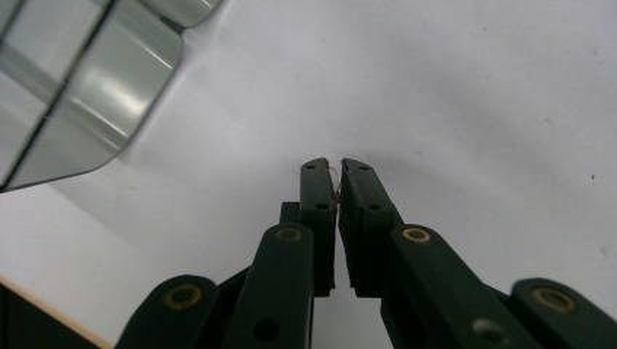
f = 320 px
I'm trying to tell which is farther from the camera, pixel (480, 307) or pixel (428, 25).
Pixel (428, 25).

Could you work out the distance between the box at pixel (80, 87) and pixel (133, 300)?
8.8 cm.

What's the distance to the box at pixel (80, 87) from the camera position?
11.8 cm.

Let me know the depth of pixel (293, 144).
11.7 cm.

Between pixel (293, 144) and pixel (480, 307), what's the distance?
8.2 cm.

